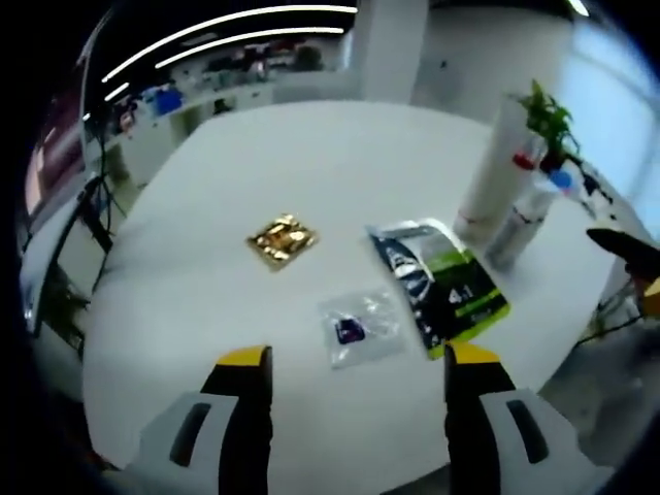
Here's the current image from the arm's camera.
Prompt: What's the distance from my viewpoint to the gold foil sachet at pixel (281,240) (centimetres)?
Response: 23.9 centimetres

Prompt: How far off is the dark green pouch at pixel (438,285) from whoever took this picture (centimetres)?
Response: 20.9 centimetres

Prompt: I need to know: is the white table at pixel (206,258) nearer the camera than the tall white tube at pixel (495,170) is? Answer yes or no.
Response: no

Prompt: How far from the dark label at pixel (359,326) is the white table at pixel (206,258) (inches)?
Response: 7.3 inches

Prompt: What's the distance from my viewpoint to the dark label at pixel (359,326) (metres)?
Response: 0.180 metres

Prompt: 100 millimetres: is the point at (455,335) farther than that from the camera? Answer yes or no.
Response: yes

